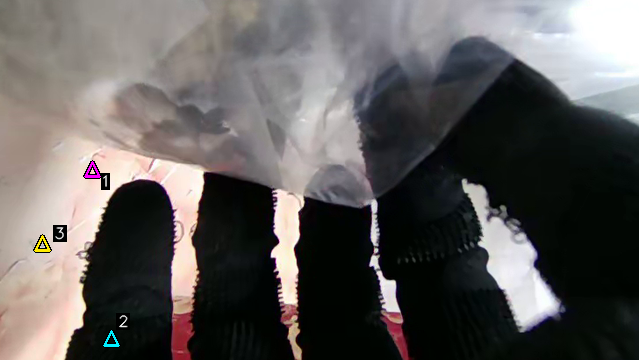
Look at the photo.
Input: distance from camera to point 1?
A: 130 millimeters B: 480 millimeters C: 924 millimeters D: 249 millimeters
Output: D
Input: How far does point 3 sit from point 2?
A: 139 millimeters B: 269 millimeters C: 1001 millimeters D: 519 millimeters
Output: A
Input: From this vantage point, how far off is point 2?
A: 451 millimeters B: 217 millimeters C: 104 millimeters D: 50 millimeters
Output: C
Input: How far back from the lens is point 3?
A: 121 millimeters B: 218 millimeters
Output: B
